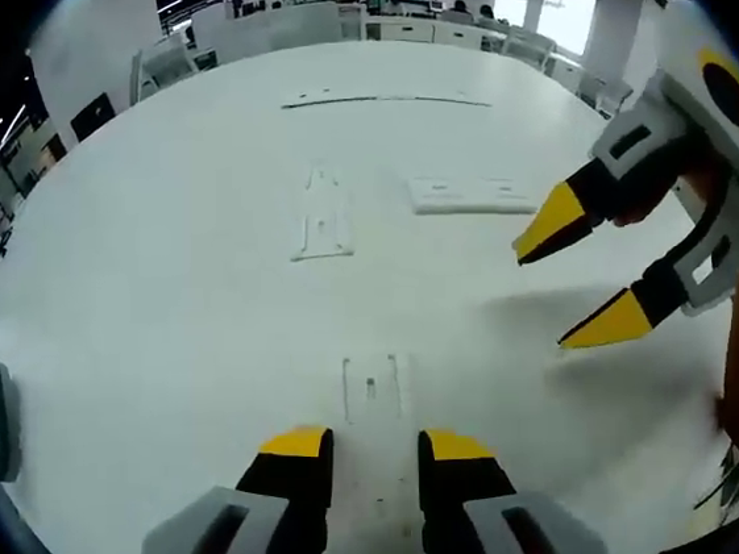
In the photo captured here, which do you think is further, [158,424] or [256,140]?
[256,140]

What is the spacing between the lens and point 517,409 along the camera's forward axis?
0.395 feet

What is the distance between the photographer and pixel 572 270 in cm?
16.9

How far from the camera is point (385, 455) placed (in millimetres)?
111

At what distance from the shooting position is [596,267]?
17.1 centimetres

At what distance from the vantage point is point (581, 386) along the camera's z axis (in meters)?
0.12

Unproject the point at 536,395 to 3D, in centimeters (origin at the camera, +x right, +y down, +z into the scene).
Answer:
(9.3, 6.4, 12.4)

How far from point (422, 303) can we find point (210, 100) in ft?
1.74

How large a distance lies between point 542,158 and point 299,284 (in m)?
0.29

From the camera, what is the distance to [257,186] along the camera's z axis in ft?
0.70

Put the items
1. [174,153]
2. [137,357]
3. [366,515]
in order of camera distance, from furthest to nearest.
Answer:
[174,153]
[137,357]
[366,515]

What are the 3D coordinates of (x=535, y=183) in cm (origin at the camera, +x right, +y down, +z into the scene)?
(15.9, -9.3, 22.4)

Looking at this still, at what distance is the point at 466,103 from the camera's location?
32.6 centimetres

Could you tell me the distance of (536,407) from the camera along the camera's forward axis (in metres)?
0.12

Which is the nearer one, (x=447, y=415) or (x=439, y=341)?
(x=447, y=415)

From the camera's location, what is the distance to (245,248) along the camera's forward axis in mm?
178

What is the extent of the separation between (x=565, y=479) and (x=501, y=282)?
0.13 m

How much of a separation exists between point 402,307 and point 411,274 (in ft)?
0.07

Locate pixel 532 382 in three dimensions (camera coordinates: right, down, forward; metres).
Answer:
(0.091, 0.057, 0.128)

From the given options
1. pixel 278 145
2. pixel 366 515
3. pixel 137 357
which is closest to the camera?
pixel 366 515

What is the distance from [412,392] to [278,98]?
0.42m

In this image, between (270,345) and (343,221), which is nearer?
(270,345)

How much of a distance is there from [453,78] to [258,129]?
0.37 meters
